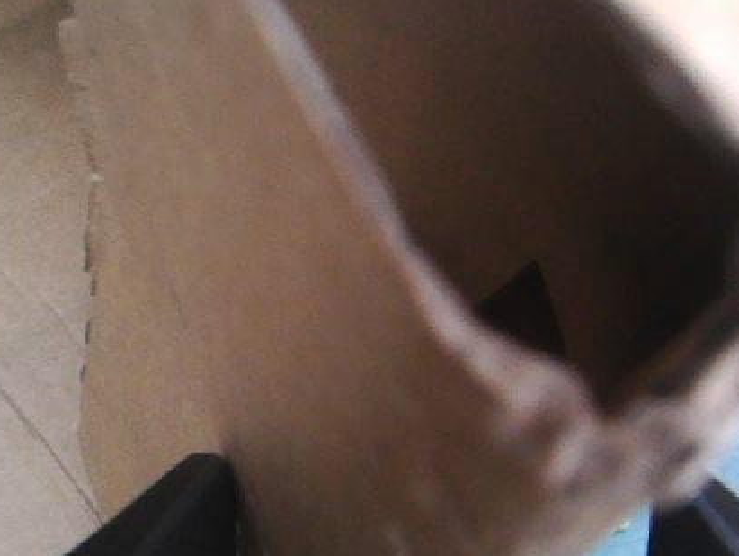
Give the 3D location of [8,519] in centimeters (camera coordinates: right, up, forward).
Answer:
(-9.2, -6.2, 23.6)

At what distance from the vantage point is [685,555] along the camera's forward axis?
0.103 m

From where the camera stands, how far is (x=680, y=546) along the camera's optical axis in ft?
0.343

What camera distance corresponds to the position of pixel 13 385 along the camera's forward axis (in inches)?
9.85

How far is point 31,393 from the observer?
0.249 metres

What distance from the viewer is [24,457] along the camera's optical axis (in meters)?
0.242

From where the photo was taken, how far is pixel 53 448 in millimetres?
243

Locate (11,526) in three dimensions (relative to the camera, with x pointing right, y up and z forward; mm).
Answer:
(-91, -63, 235)

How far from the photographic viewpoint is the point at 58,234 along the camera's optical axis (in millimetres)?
267

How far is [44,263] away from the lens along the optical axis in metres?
0.264

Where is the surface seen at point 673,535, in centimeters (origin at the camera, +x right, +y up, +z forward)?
(3.7, -3.2, 10.7)

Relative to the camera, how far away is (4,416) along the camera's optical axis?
0.810 feet
